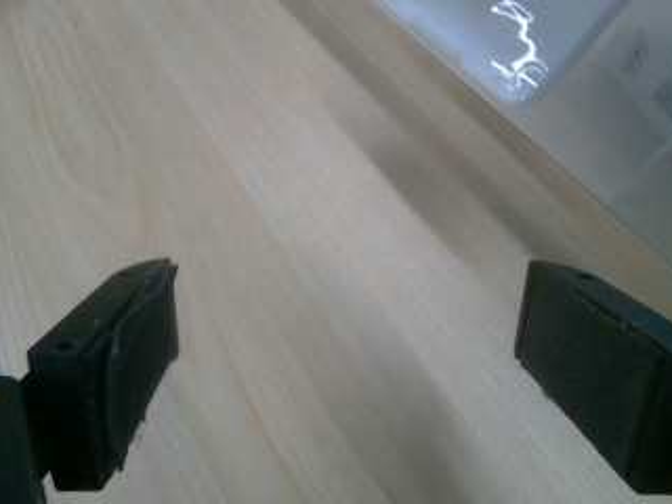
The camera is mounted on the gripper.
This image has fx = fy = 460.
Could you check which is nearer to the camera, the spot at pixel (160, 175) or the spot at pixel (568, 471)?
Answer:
It's the spot at pixel (568, 471).
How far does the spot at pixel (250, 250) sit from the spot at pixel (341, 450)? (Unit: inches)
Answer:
Just about 3.0 inches.
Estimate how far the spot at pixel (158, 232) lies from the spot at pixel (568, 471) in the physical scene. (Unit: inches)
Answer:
Estimated: 6.2 inches.
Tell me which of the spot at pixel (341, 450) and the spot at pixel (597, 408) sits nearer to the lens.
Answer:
Looks like the spot at pixel (597, 408).
